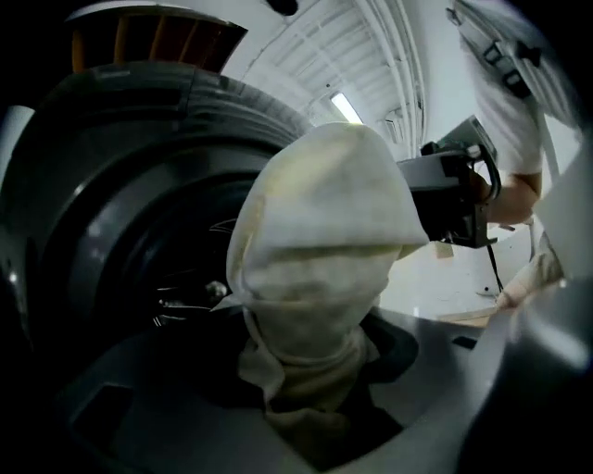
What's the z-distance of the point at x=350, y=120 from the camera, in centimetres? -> 168.3 centimetres
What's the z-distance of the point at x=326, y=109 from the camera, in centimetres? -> 159.1 centimetres
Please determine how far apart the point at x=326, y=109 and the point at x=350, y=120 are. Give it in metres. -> 0.404 metres
